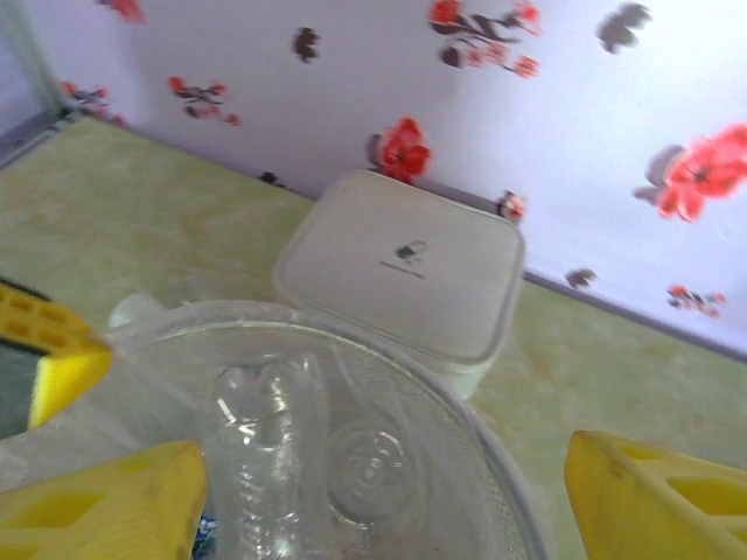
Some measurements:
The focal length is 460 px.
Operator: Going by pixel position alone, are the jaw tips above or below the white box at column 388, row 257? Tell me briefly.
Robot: In the image, the jaw tips are below the white box at column 388, row 257.
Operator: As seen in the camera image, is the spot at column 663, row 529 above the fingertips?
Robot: No.
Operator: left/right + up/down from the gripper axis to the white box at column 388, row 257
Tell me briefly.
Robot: The gripper should go 1.1 cm right and 12.1 cm down.
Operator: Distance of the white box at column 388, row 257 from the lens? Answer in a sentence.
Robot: The white box at column 388, row 257 sits about 51.9 cm away.
